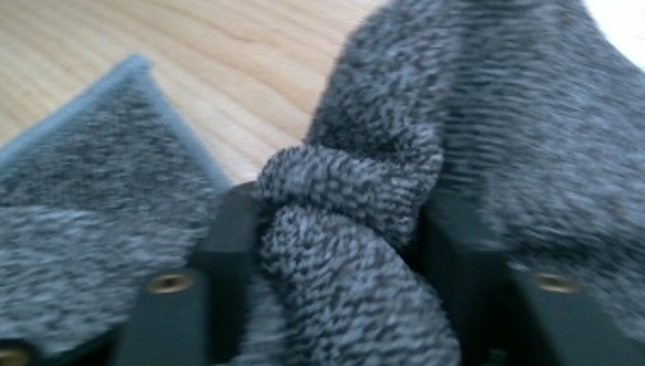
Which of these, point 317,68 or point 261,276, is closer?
point 261,276

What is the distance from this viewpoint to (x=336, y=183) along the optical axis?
86mm

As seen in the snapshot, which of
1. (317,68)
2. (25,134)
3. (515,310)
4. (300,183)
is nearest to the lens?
(515,310)

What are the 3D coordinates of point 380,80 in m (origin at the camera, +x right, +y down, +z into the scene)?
(0.012, -0.022, 0.089)

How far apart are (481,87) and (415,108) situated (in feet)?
0.064

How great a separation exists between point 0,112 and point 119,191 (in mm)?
73

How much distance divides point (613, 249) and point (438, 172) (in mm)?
42

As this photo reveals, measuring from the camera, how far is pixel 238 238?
0.244 ft

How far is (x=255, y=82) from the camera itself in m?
0.152

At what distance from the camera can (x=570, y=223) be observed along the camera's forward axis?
9.1cm

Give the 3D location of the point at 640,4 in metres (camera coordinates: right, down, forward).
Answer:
(0.144, -0.081, 0.194)

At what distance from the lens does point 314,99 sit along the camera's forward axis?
14.9cm

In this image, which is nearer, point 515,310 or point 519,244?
point 515,310

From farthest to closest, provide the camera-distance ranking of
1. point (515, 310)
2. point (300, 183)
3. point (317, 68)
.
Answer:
1. point (317, 68)
2. point (300, 183)
3. point (515, 310)

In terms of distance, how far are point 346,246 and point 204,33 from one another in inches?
4.92

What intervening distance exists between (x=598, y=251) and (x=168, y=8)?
0.177m

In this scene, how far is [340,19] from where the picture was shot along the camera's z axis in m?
0.176

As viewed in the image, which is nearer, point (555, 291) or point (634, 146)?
point (555, 291)

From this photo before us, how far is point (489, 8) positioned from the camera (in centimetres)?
9.2

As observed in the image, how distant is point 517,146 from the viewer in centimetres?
9.6

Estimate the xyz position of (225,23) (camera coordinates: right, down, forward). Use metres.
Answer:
(-0.041, -0.067, 0.171)

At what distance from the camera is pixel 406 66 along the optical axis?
88mm
